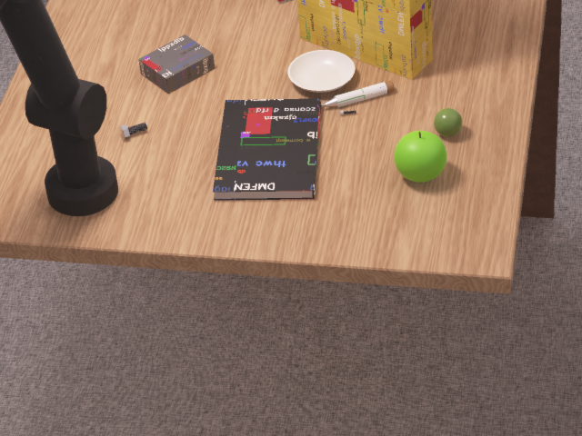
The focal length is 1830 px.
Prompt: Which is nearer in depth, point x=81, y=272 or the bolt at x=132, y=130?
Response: bolt at x=132, y=130

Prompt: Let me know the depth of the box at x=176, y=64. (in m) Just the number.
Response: 2.65

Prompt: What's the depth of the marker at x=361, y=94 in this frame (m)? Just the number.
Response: 2.59

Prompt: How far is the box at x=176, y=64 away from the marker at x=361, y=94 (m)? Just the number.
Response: 0.28

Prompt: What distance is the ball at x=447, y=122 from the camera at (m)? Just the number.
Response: 2.50

